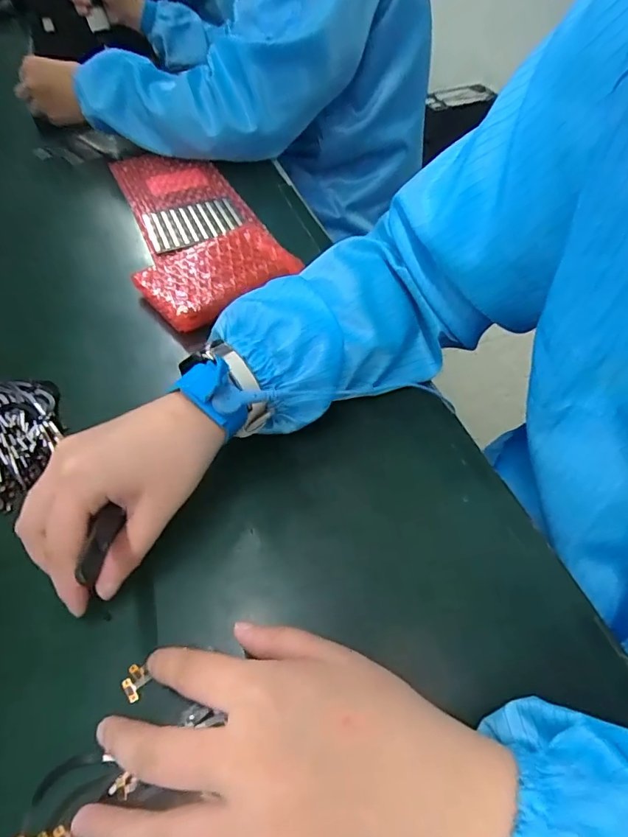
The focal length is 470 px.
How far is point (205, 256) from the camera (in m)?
0.488
